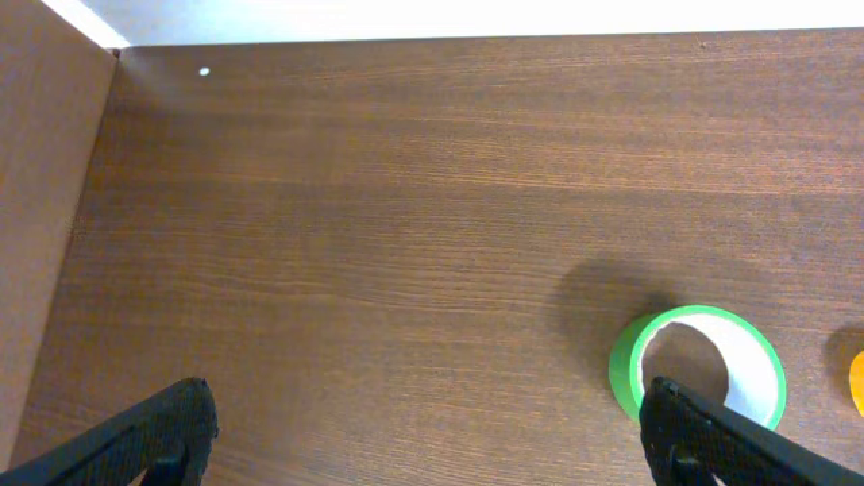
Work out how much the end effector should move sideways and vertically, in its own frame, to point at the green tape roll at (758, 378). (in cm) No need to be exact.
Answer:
Aligning the claw with the green tape roll at (758, 378) in the gripper's frame takes 21 centimeters right and 13 centimeters down.
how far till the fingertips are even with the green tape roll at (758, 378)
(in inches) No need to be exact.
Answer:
Only counting the approach direction, the green tape roll at (758, 378) is forward of the fingertip plane by 6 inches.
